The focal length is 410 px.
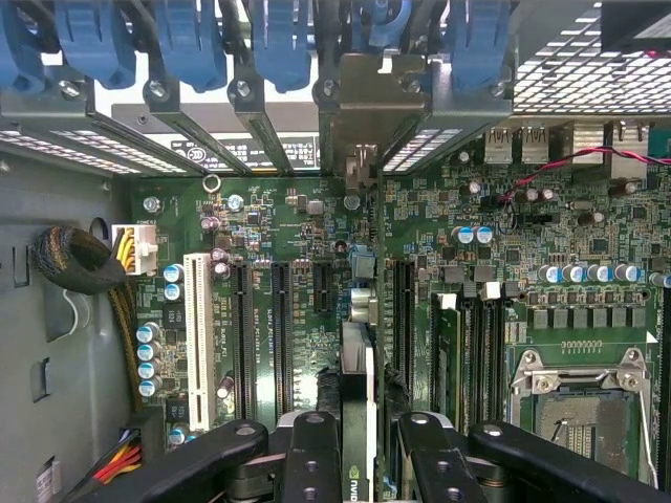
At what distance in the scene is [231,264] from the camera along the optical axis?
205 mm

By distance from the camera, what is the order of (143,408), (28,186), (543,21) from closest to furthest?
1. (543,21)
2. (28,186)
3. (143,408)

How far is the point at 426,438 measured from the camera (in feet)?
0.316

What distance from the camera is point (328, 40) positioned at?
9.4 centimetres

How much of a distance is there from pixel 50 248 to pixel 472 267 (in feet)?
0.598

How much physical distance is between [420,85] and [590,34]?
45 mm

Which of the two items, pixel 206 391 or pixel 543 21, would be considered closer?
pixel 543 21

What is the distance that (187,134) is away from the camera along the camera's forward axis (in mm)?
122

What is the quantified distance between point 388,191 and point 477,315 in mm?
78

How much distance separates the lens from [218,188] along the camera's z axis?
0.204 meters

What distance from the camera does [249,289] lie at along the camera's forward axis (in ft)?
0.682

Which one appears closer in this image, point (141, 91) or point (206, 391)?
point (141, 91)

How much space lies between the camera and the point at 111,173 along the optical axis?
188 millimetres

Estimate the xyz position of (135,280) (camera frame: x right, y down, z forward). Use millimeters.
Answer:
(-100, 12, 206)

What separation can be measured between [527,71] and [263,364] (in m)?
0.170

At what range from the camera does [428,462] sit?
85 mm

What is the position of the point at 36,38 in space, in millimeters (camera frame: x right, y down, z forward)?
(-66, -48, 90)

